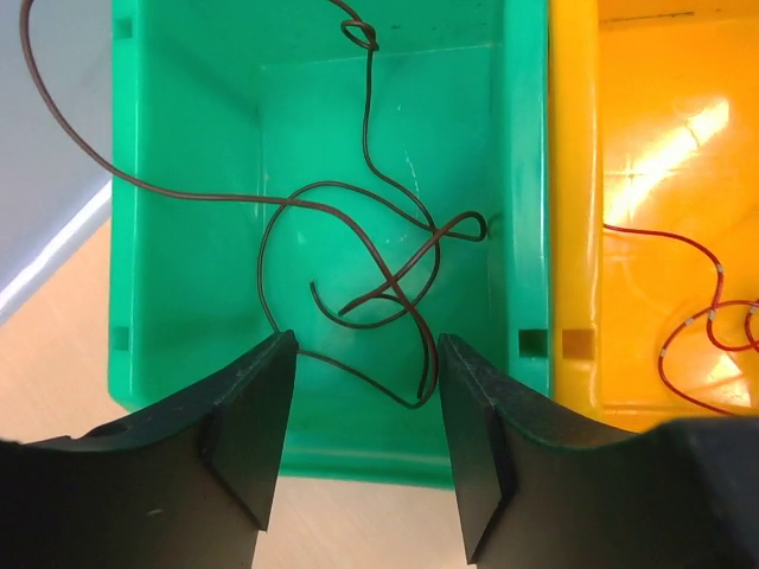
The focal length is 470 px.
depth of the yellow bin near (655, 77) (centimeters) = 17.0
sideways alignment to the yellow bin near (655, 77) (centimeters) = 10.7 to the right
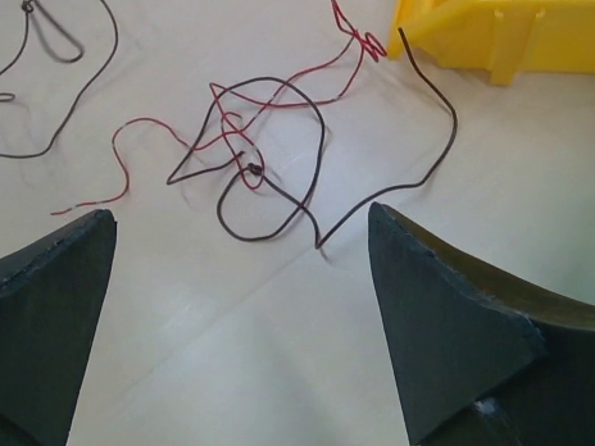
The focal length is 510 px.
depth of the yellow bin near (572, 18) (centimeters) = 19.8
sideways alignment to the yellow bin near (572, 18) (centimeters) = 13.0 to the right
